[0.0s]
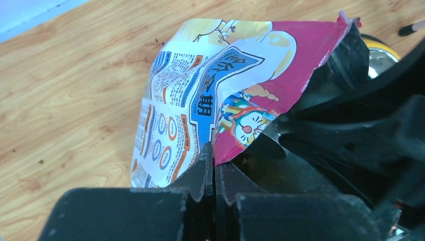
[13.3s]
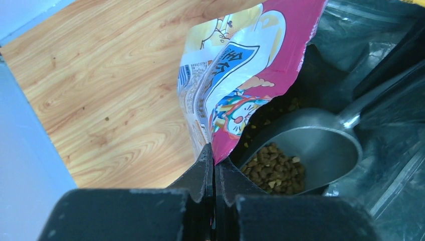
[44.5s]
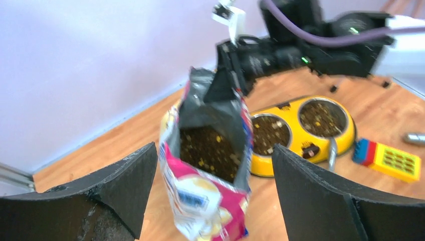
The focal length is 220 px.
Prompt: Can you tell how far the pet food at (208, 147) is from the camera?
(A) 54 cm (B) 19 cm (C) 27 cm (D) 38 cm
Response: (A)

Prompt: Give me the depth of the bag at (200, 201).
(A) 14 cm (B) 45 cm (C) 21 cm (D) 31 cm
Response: (D)

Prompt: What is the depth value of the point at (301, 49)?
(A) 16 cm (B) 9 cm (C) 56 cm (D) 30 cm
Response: (D)

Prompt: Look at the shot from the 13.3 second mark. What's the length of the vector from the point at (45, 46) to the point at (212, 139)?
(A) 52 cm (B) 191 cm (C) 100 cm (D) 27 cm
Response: (A)

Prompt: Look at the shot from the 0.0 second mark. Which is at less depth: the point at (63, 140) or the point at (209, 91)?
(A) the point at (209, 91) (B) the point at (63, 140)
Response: (A)

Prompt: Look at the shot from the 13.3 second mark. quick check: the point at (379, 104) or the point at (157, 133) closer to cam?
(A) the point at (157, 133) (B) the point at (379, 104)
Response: (B)

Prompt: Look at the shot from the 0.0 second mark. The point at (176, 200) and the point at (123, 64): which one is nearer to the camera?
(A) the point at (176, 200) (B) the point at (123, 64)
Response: (A)

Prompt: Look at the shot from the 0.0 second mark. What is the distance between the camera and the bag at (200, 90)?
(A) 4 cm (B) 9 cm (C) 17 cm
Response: (C)

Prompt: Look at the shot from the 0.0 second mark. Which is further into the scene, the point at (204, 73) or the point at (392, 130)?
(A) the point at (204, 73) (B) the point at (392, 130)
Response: (A)

